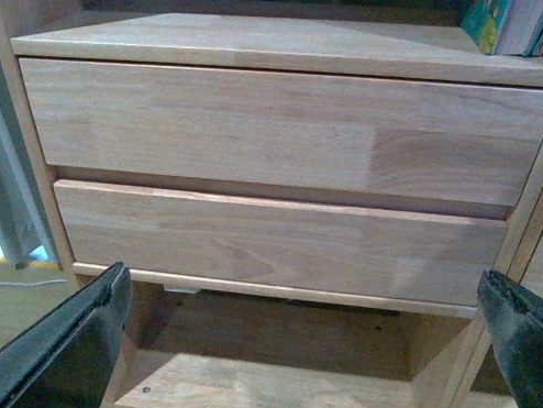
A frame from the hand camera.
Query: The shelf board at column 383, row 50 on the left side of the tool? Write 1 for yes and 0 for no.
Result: 0
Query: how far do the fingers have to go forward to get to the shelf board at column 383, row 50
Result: about 36.9 centimetres
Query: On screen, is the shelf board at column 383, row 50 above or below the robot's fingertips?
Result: above
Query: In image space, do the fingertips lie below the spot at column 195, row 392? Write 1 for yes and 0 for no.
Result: 0
